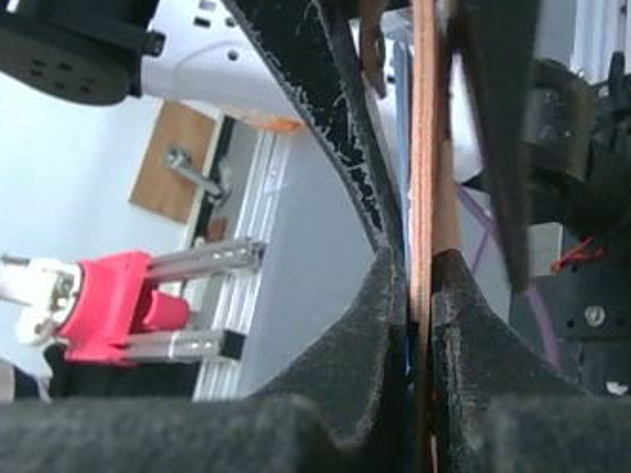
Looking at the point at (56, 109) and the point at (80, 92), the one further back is the point at (56, 109).
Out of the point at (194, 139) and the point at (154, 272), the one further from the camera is the point at (194, 139).
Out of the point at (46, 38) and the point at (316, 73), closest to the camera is the point at (316, 73).
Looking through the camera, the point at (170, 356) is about 93.8 cm away.
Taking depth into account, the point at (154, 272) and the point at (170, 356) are 16.1 cm apart.
